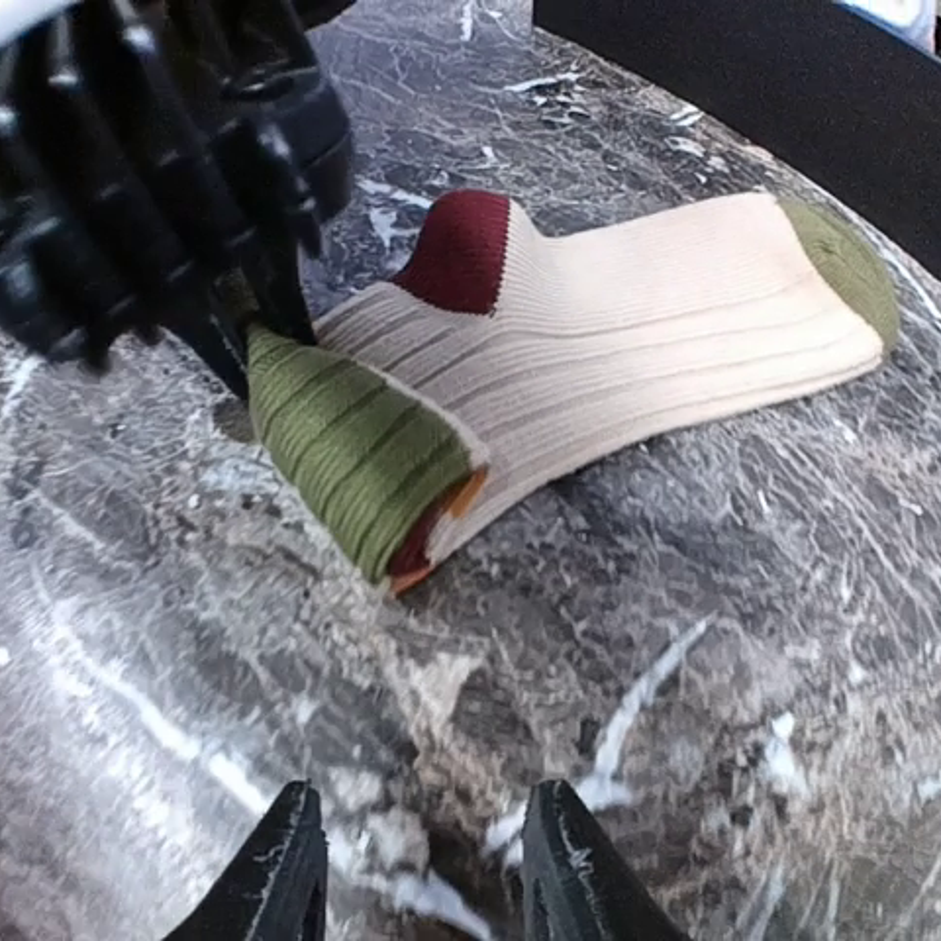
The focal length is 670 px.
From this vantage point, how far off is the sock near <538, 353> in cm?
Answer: 17.1cm from the camera.
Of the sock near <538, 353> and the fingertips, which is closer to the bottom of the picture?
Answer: The fingertips are closer to the bottom edge than the sock near <538, 353>.
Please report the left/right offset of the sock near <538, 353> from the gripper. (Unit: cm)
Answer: About 2.8cm to the right, I think.
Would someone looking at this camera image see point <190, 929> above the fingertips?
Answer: No.
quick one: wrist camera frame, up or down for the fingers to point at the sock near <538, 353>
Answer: In the picture, up.
